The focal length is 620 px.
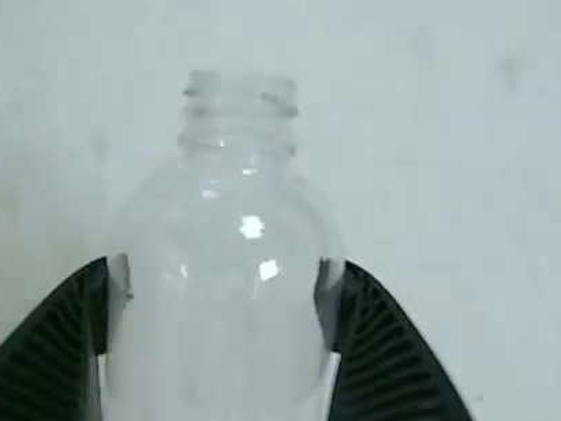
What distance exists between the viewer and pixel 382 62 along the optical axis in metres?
0.238

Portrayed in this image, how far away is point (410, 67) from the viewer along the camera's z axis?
9.55 inches

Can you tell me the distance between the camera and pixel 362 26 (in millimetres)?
242

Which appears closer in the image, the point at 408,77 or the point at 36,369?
the point at 36,369

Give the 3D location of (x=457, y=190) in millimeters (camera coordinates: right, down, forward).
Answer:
(64, -7, 235)

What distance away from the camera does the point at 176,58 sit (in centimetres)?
21.8

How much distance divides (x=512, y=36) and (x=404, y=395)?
0.205 metres

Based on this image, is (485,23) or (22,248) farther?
(485,23)

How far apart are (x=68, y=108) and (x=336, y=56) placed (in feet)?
0.330

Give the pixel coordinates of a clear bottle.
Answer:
(219, 294)

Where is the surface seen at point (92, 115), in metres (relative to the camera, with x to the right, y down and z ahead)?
(-0.063, -0.032, 0.201)

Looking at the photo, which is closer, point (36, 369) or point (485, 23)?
point (36, 369)

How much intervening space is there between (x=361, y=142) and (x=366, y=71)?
0.029m

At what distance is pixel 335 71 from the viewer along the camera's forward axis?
0.234 m

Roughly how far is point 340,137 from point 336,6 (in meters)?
0.053

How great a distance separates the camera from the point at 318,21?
237mm

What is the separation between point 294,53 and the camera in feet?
0.755

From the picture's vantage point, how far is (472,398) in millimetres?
215
